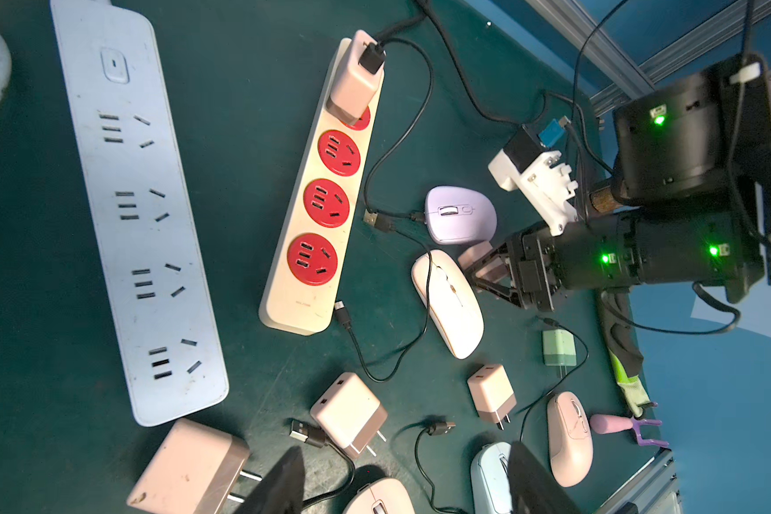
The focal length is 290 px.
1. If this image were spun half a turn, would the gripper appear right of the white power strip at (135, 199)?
no
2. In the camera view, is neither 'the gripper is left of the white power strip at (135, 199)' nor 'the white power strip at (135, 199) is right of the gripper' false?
no
